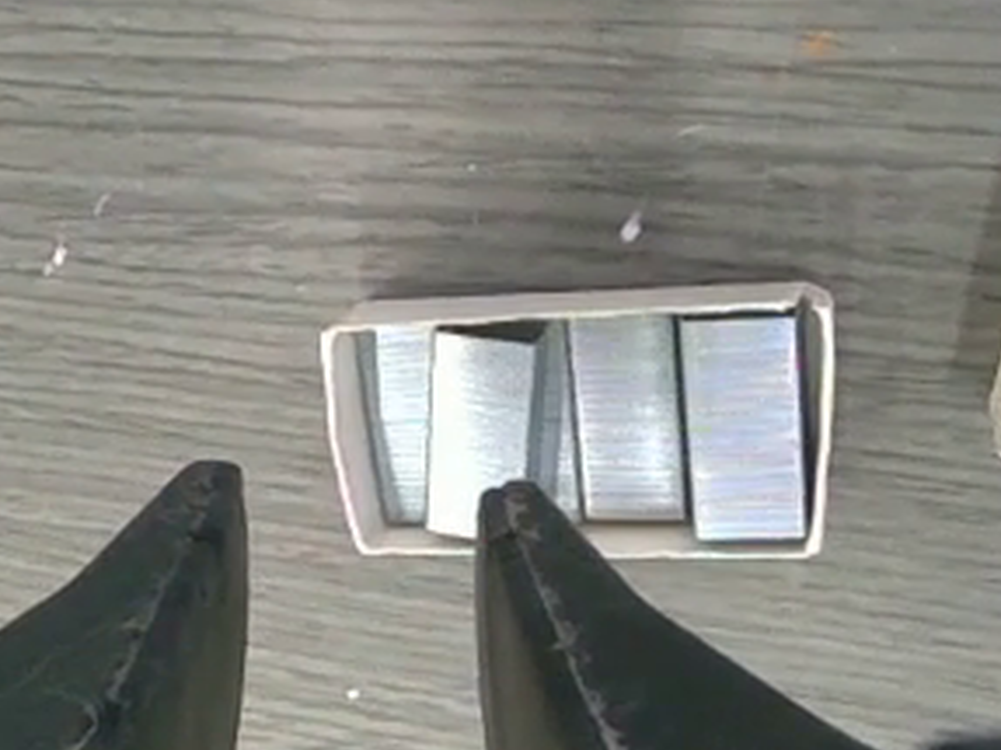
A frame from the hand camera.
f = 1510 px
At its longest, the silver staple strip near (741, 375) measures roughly 2.6 cm.
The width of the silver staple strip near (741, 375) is 1.3 cm.
